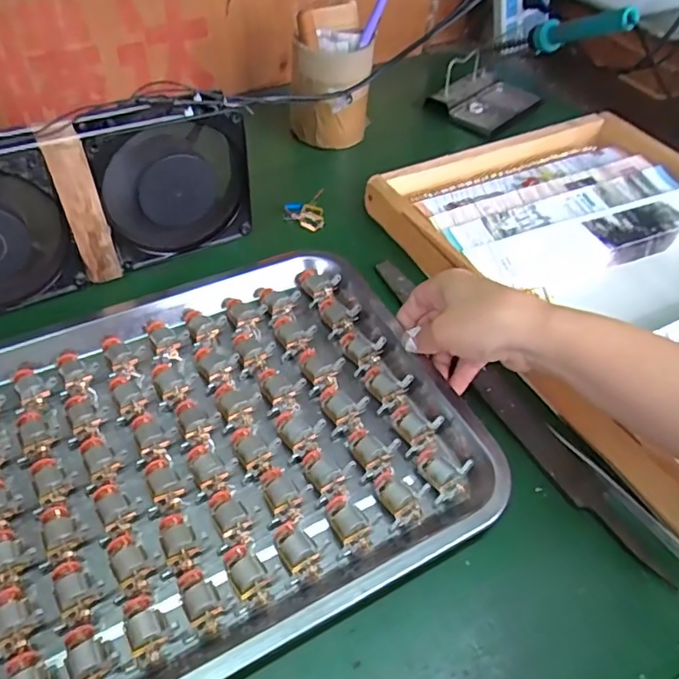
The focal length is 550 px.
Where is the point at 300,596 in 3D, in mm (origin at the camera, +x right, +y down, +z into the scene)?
(-22, 143, 306)

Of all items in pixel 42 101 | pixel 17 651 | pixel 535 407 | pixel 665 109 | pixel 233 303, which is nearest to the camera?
pixel 17 651

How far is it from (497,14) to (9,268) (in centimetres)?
72.2

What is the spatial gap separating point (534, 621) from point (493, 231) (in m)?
0.311

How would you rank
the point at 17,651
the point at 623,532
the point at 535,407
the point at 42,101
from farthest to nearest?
the point at 42,101 > the point at 535,407 > the point at 623,532 > the point at 17,651

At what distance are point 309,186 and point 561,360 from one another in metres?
0.452

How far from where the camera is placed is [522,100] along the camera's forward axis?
70.0 cm

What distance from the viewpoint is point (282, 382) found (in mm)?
376

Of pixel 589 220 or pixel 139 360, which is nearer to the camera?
pixel 139 360

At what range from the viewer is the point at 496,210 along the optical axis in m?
0.505

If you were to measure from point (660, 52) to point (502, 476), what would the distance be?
58.5cm

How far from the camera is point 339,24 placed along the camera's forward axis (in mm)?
560

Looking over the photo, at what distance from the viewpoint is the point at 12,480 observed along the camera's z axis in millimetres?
346

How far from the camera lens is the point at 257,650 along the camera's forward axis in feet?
0.881

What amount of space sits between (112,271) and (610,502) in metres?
0.405

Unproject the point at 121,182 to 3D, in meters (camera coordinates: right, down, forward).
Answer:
(-0.175, -0.125, 0.443)

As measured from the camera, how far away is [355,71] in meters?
0.569

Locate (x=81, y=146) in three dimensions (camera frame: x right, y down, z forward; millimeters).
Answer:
(-178, -132, 380)

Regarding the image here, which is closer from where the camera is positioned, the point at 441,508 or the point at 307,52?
the point at 441,508

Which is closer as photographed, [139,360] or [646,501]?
[646,501]

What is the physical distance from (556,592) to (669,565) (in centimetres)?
7.4

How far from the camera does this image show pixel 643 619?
30.1 cm

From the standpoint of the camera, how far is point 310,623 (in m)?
0.276
